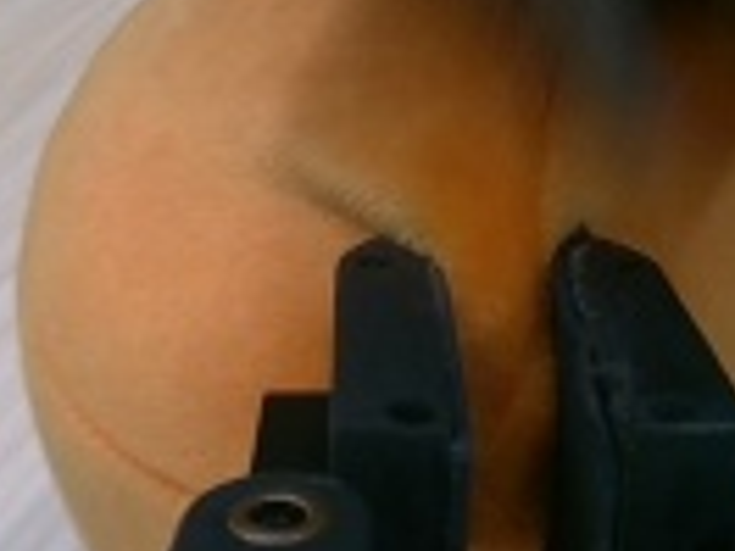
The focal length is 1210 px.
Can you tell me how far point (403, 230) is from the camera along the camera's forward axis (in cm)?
10.7

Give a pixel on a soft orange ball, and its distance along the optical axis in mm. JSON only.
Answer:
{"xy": [264, 164], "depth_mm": 112}

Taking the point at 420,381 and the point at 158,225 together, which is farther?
the point at 158,225

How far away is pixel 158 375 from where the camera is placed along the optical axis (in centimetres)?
11.0

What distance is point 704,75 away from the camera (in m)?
0.116

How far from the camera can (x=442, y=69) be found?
0.373 ft

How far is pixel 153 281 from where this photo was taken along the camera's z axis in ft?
0.366

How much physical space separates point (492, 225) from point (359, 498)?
0.041 metres

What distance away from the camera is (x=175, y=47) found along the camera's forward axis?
0.398 feet

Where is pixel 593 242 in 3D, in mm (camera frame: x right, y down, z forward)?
(20, -3, 108)

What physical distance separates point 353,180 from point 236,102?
15mm

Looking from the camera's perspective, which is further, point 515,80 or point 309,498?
point 515,80

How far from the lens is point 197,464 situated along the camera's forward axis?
109mm

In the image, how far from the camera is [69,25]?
371 mm

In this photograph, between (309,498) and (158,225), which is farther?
(158,225)

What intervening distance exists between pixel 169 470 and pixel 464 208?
0.036m

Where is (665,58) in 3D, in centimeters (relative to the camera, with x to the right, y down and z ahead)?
(2.8, -2.1, 11.4)

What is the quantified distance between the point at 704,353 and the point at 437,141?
0.035 m
